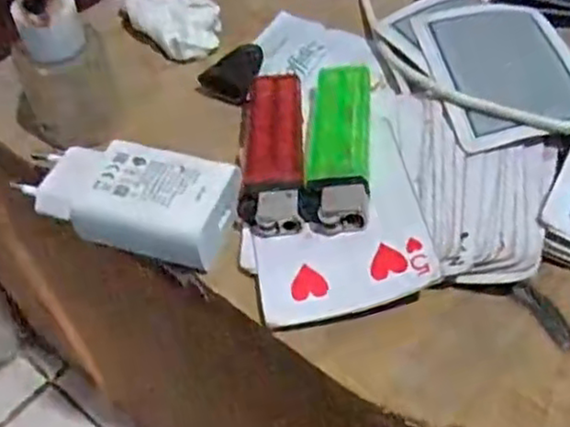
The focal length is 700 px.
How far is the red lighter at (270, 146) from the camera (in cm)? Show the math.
Edges: (273, 75), (270, 235)
Physical size ≈ 6.4 cm
Size in the image = sqrt((273 - 270)^2 + (235 - 75)^2) = 160 px
Distance from the camera = focal length * physical size / size in the image = 700 * 6.4 / 160 = 28.0 cm
